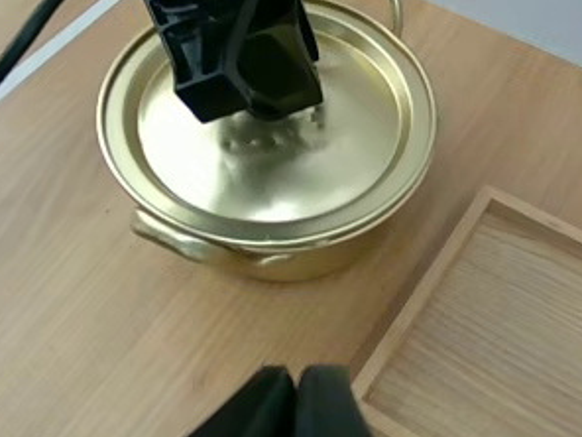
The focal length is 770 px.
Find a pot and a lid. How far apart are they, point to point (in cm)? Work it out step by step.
Pot: at (274, 245), depth ≈ 36.0 cm
Lid: at (360, 117), depth ≈ 41.3 cm
Offset across the image ≈ 7.6 cm
Depth offset = 41.3 − 36.0 = 5.3 cm
Distance = √(offset across the image² + depth offset²) = √(7.6² + 5.3²) = 9.3 cm
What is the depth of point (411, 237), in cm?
45.4
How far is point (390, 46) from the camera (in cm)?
44.1
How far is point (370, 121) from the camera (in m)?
0.413
